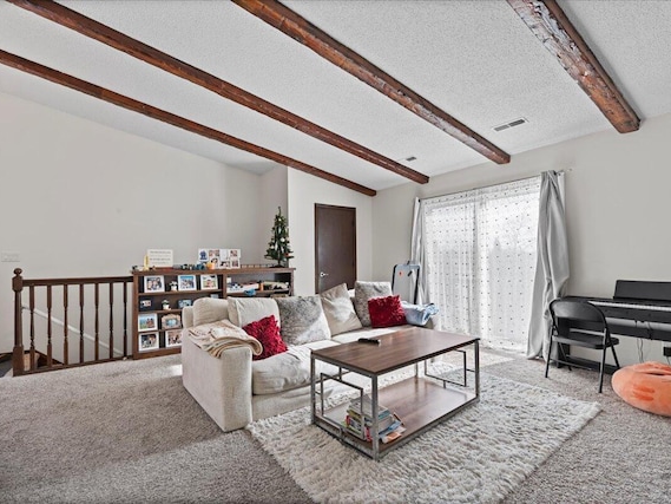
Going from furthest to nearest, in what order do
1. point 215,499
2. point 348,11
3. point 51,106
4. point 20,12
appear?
point 51,106 → point 20,12 → point 348,11 → point 215,499

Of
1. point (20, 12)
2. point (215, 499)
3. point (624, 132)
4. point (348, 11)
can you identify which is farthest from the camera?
point (624, 132)

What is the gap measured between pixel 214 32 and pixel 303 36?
0.76 m

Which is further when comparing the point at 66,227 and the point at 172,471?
the point at 66,227

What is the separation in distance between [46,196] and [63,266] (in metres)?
0.95

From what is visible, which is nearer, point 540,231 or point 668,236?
point 668,236

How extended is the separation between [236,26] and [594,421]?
3.82 metres

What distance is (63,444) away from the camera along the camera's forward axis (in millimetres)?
2148

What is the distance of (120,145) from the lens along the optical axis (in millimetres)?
5096

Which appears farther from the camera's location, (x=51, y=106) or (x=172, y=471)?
(x=51, y=106)

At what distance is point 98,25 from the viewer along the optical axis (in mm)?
2856

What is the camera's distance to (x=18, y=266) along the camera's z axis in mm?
4491

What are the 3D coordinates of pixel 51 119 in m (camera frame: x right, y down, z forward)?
(-3.83, -1.78, 4.70)

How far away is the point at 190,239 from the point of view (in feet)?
18.4

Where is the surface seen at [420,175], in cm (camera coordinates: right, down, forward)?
(127, -115, 528)

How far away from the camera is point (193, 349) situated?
8.87 ft

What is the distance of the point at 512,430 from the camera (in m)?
2.26

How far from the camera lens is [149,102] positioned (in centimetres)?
414

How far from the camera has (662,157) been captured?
3249 millimetres

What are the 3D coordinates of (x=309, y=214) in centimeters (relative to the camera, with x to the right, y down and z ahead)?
(-41, -60, 559)

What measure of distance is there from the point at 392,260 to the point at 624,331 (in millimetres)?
3194

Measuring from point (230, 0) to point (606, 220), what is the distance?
3921 mm

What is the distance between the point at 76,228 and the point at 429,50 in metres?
4.93
